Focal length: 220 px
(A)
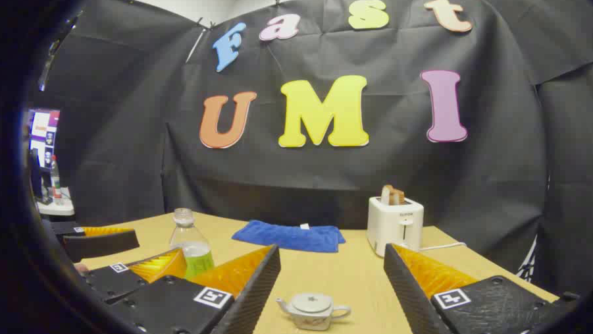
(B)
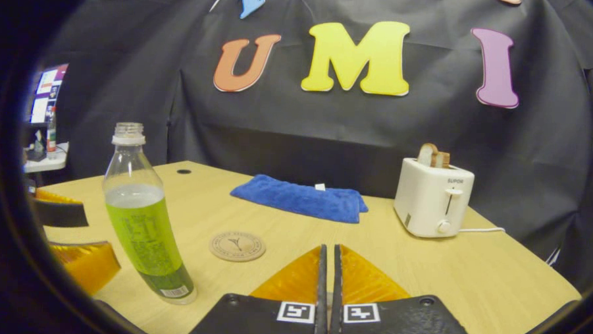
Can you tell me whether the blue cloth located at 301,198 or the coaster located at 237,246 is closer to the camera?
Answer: coaster
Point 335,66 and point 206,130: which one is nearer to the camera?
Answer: point 335,66
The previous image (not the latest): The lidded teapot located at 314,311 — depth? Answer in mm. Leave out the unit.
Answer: 220
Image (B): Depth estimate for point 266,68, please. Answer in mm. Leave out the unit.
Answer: 831
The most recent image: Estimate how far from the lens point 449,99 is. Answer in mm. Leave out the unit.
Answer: 503
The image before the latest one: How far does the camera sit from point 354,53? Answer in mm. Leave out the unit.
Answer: 802
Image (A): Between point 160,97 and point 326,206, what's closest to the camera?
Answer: point 326,206
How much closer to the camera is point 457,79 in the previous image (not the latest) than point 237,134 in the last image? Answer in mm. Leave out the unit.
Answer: 332
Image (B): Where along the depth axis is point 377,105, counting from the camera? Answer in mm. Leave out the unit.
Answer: 628
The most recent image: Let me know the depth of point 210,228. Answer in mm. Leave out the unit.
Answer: 364
